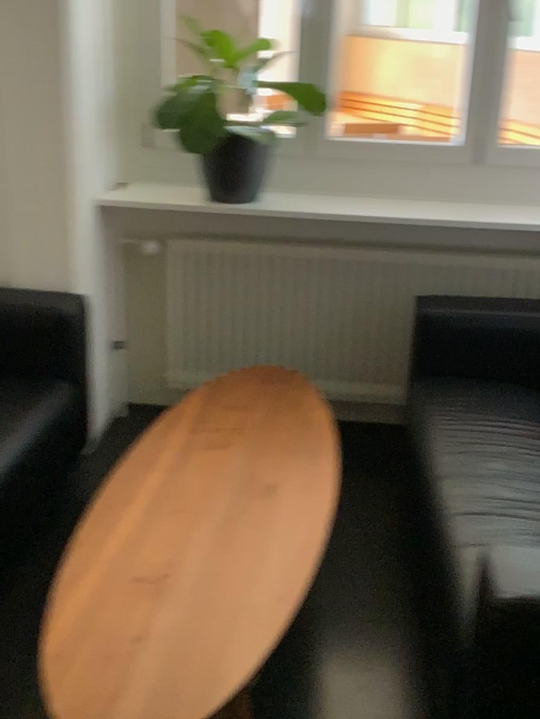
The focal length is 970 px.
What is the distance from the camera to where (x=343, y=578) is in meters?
2.82

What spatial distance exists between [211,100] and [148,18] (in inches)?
23.2

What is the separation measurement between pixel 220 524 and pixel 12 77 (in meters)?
1.63

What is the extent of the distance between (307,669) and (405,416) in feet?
2.97

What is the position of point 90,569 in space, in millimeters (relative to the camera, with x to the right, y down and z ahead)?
(-389, 454, 2113)

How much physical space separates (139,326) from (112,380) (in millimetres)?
270

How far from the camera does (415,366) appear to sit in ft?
10.4

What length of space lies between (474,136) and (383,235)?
1.67 ft

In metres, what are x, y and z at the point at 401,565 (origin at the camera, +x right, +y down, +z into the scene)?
(0.38, 0.59, 2.83)

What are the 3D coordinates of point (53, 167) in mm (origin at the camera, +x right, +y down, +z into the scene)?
(-704, -623, 3110)

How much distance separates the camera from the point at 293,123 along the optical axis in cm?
336

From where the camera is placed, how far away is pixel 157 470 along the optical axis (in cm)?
255

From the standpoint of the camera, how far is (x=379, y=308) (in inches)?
139

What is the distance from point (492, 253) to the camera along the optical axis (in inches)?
134

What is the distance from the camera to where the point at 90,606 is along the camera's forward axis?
78.3 inches

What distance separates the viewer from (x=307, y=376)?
11.9ft

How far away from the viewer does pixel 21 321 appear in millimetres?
3017
